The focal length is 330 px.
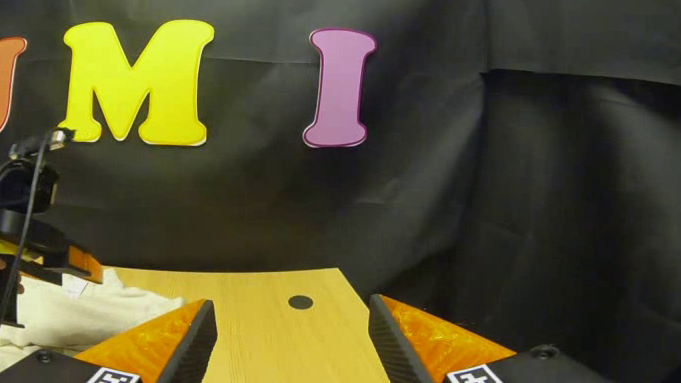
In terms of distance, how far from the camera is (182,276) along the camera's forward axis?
2.302 ft

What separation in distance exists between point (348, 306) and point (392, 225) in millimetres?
296

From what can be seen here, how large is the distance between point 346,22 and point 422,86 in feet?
0.895

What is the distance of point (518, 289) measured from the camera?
0.673 meters

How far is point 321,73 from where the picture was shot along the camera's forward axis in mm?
680

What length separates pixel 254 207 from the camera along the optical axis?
2.427 ft

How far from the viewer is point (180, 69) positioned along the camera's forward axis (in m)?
0.564

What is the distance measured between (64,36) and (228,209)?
629mm

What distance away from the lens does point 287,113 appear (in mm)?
683

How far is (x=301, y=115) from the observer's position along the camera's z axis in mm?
697

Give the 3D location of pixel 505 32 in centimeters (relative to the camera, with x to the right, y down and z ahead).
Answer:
(47.7, -47.0, 69.0)

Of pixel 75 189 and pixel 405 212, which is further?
pixel 405 212

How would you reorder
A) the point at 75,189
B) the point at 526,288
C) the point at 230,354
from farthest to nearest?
1. the point at 526,288
2. the point at 75,189
3. the point at 230,354

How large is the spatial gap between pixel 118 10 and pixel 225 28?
26.6 cm

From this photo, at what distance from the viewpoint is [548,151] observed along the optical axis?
24.88 inches

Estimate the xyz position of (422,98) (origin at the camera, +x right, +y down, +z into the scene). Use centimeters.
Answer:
(22.3, -27.2, 79.1)

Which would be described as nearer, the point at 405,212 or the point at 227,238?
the point at 227,238

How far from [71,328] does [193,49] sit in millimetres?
699

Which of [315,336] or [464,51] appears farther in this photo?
[464,51]

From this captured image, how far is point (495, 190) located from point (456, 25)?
1.718ft

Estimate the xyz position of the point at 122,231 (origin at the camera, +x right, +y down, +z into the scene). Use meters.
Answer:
(-0.521, 0.126, 0.638)

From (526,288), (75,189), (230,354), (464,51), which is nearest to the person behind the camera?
(230,354)

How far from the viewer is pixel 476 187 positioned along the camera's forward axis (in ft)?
2.790
